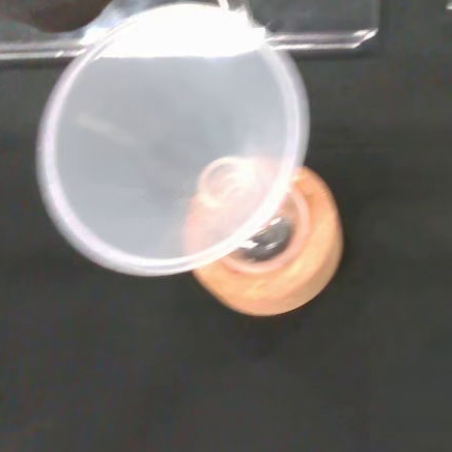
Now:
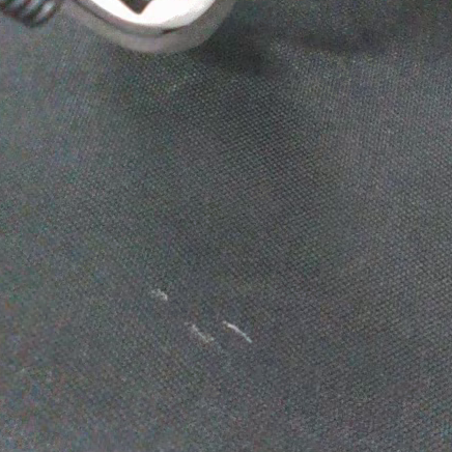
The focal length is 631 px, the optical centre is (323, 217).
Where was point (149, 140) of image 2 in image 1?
out of view
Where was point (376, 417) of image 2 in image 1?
out of view
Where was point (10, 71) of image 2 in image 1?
out of view
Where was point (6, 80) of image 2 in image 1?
out of view
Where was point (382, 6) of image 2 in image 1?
out of view
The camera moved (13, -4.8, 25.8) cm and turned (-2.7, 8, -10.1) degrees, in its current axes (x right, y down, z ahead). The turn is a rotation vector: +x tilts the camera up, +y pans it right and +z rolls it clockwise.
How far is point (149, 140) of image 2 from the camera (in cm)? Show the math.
Same point in image 1: out of view, so can't triangulate
Depth by eye ≈ 11.9 cm
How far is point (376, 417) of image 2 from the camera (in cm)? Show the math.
Same point in image 1: out of view, so can't triangulate
Depth by eye ≈ 10.6 cm
